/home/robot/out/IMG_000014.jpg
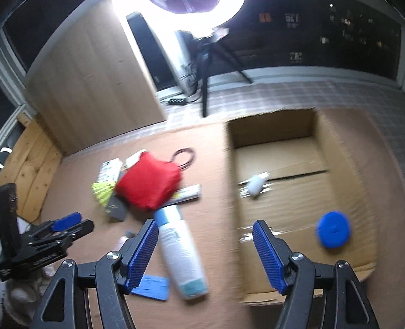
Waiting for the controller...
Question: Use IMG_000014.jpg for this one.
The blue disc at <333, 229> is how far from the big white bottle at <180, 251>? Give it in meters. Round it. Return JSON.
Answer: {"estimate_m": 0.21}

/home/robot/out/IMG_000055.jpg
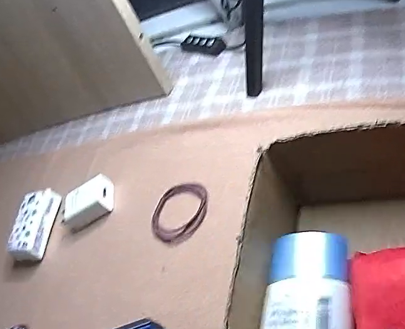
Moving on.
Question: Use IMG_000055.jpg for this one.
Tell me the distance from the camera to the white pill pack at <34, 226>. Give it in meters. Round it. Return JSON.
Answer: {"estimate_m": 0.38}

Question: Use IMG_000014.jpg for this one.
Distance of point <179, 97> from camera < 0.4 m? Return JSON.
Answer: {"estimate": false}

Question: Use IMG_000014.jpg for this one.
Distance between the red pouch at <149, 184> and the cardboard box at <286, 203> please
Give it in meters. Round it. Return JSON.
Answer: {"estimate_m": 0.22}

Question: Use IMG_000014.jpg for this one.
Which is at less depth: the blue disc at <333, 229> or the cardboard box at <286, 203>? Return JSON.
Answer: {"estimate": "blue disc"}

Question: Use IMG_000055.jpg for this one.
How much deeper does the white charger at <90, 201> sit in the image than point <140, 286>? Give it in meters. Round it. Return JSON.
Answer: {"estimate_m": 0.06}

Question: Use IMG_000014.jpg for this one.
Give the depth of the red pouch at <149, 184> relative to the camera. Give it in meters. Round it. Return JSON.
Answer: {"estimate_m": 0.27}

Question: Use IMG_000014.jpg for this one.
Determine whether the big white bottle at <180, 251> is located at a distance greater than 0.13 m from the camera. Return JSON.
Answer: {"estimate": true}

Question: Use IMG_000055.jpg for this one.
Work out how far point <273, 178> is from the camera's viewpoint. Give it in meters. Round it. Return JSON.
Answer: {"estimate_m": 0.23}

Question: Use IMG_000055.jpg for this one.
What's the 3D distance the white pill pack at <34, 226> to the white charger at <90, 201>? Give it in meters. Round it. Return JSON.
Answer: {"estimate_m": 0.08}

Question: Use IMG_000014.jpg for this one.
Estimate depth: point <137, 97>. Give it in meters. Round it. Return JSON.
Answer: {"estimate_m": 0.41}

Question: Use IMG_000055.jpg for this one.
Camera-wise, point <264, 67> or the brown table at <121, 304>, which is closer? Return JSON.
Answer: {"estimate": "brown table at <121, 304>"}

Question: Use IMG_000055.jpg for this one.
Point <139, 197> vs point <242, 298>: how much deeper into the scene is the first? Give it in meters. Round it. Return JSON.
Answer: {"estimate_m": 0.17}

